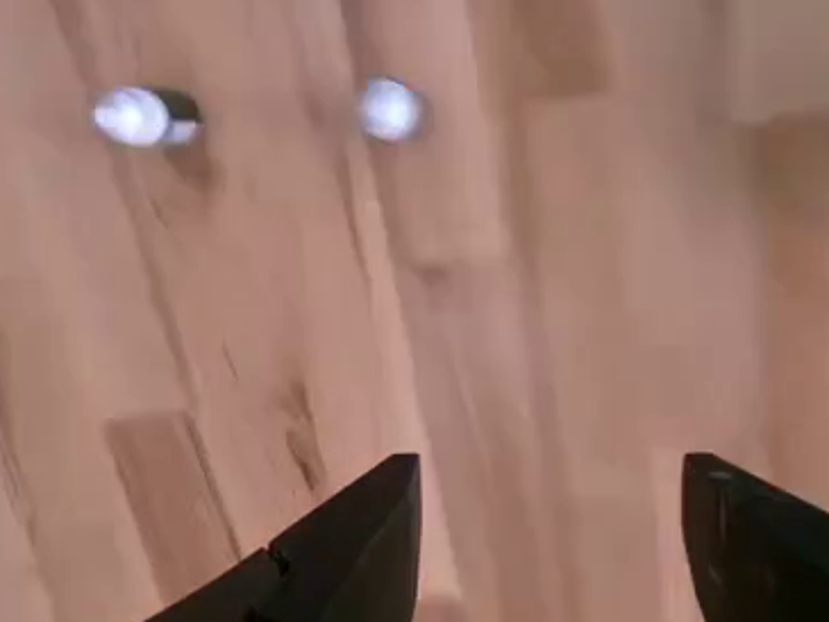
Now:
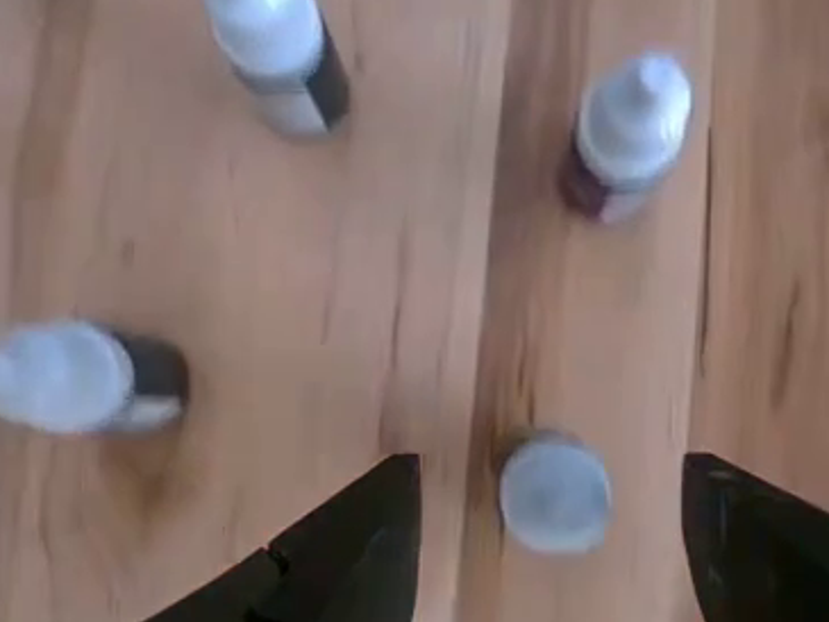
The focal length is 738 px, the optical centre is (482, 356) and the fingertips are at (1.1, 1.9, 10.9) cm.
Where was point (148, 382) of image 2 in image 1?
[177, 113]
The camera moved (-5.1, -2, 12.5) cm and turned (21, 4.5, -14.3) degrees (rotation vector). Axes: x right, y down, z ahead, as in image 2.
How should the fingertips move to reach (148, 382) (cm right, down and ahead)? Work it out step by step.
Match in image 1: (177, 113)
Lens distortion: too large to triangulate
Depth by eye ≈ 13.1 cm
Right of the camera = (x - centre x) · depth / focal length = (148 - 482) · 13.1 / 738 = -5.9 cm
Down from the camera = (y - centre y) · depth / focal length = (382 - 356) · 13.1 / 738 = 0.5 cm
Offset = (right, down, depth) - fingertips = (-5.9, 0.5, 13.1) - (1.1, 1.9, 10.9) = (-7.0, -1.4, 2.2) cm
Between the fingers? no
